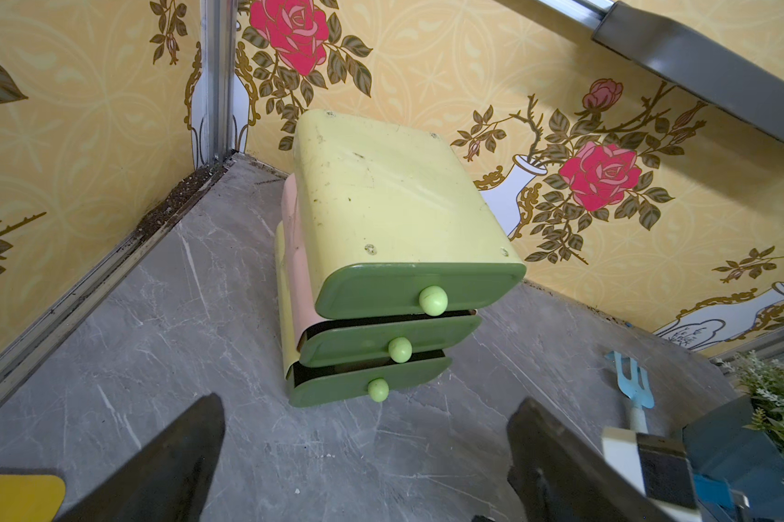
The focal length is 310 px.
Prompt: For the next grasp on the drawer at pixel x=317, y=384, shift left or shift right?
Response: left

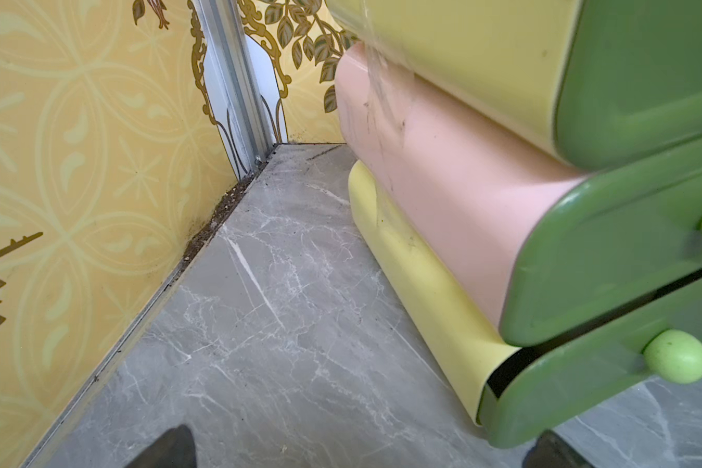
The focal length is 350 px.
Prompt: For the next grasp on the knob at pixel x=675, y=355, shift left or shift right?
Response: right

